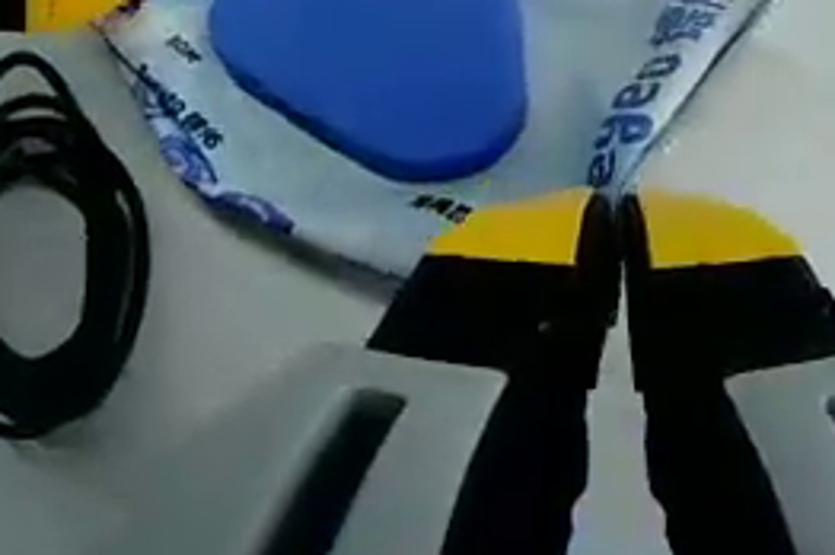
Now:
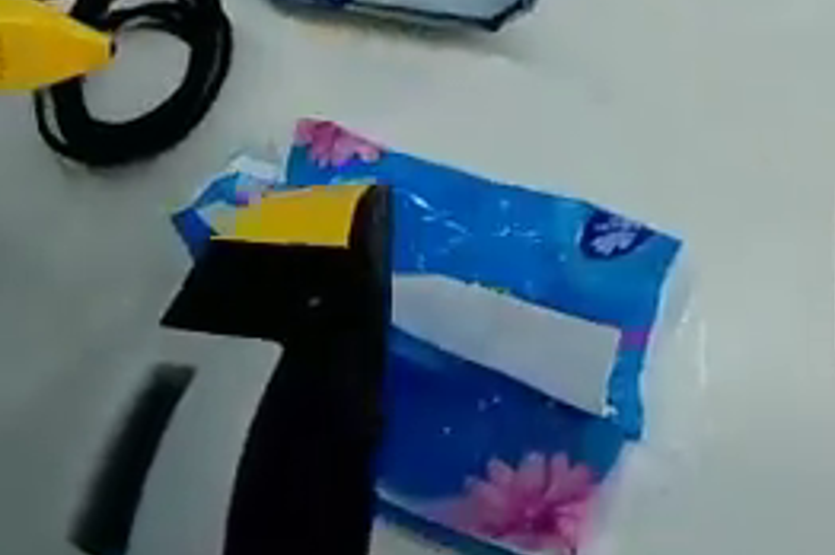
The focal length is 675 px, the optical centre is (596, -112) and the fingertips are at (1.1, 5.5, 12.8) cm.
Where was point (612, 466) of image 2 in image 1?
out of view
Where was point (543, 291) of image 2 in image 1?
out of view
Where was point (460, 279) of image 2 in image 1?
out of view
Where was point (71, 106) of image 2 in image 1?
out of view
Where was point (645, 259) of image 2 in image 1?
out of view
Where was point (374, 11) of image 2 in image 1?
[325, 256]
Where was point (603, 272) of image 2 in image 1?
out of view
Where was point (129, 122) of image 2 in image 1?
[33, 360]
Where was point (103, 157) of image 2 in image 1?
[3, 422]
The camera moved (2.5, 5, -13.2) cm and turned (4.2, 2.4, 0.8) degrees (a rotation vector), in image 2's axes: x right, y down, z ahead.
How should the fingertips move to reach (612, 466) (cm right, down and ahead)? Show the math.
Match in image 1: out of view, so can't triangulate
Depth ~ 10.4 cm
Right of the camera ~ 0.3 cm
Down from the camera ~ 12.3 cm
Offset = (right, down, depth) - fingertips = (0.3, 12.3, 10.4) - (1.1, 5.5, 12.8) = (-0.8, 6.8, -2.4) cm
Between the fingers? no
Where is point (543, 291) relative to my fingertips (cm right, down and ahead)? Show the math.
Match in image 1: out of view, so can't triangulate
Depth ~ 15.2 cm
Right of the camera ~ -1.4 cm
Down from the camera ~ 10.5 cm
Offset = (right, down, depth) - fingertips = (-1.4, 10.5, 15.2) - (1.1, 5.5, 12.8) = (-2.5, 5.0, 2.4) cm
Between the fingers? no
